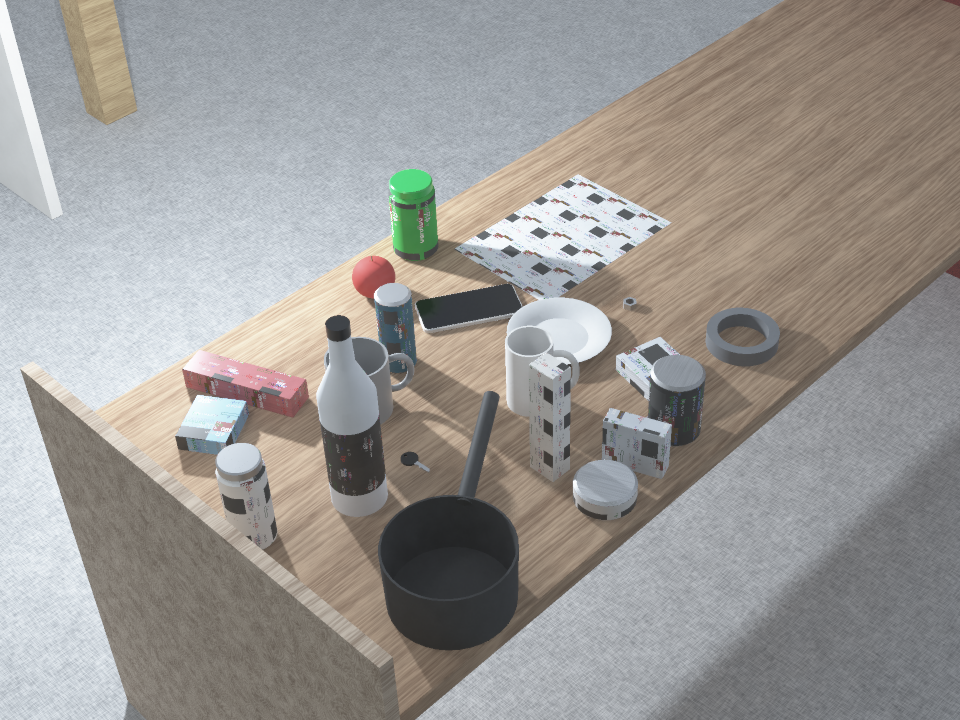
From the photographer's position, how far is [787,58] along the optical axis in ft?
9.093

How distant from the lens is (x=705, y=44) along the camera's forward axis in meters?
4.090

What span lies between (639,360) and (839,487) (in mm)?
871

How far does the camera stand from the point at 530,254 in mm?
2325

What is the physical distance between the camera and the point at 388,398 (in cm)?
202.6

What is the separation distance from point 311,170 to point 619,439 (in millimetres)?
1944

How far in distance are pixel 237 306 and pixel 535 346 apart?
1379mm

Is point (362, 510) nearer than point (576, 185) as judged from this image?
Yes

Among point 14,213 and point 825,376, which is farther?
point 14,213

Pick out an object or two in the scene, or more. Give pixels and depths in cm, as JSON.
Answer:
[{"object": "can", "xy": [605, 490], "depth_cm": 187.6}, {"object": "jar", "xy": [246, 493], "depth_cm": 178.5}]

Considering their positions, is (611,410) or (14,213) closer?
(611,410)

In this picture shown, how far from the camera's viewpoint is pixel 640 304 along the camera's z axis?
2219 millimetres

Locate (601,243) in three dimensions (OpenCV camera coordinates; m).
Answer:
(0.198, -0.190, 2.341)

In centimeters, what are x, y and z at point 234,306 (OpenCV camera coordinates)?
(-55.6, -12.1, 325.9)

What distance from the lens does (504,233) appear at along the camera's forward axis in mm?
2371

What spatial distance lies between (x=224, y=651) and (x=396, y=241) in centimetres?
72.4

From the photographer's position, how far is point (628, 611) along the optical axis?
2.562 meters

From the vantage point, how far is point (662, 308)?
7.251 feet
